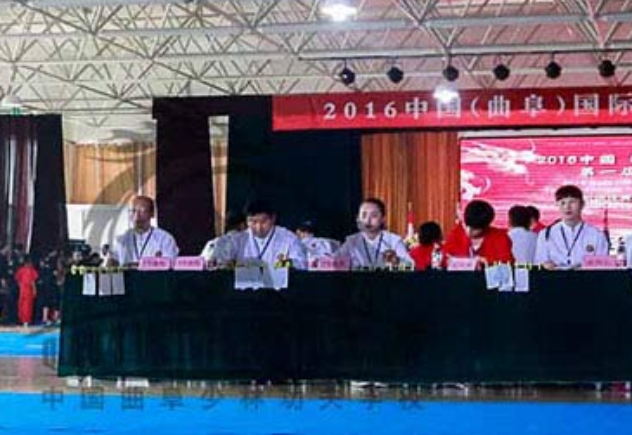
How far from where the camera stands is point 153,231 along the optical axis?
9612 mm

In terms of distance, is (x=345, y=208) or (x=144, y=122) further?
(x=144, y=122)

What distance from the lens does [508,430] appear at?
591 centimetres

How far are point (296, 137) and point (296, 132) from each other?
0.14 m

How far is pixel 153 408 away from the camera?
6.98 meters

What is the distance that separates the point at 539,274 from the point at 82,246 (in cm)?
1672

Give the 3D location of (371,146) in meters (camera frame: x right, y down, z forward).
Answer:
(0.86, -1.11, 21.54)

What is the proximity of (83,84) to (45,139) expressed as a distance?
183 centimetres

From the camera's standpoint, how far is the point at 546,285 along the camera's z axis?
26.8 ft

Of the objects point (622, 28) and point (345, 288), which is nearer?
point (345, 288)

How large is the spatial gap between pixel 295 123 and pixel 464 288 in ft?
25.6

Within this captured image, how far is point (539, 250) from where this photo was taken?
29.3ft

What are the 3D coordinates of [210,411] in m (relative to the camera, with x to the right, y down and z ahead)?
(-0.53, 0.97, 6.77)

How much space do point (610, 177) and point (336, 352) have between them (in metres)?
9.98

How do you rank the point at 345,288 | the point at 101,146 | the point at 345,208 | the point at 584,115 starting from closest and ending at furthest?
the point at 345,288 → the point at 584,115 → the point at 345,208 → the point at 101,146

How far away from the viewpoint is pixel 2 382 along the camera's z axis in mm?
8688

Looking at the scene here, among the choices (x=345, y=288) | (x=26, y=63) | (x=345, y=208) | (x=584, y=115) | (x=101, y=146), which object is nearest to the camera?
(x=345, y=288)

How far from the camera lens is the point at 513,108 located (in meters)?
15.5

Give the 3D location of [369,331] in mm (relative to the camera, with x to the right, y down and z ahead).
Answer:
(325, 696, 8343)

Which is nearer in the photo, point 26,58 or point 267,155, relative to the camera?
point 267,155

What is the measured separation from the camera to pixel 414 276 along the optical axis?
827 cm

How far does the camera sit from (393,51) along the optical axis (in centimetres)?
2003

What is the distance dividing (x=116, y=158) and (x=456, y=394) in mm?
20773
